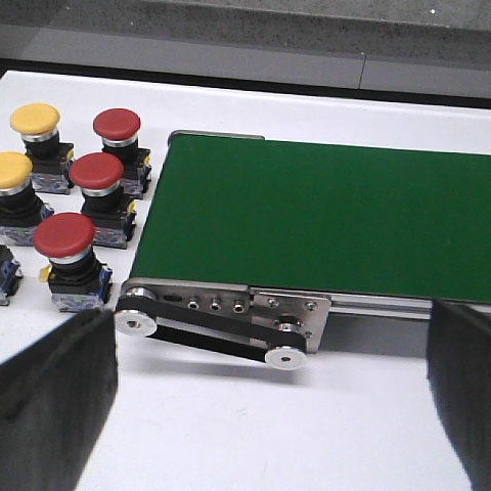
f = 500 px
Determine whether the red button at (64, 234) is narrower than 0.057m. yes
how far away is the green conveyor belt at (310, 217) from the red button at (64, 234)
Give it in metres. 0.17
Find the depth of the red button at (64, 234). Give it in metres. 0.33
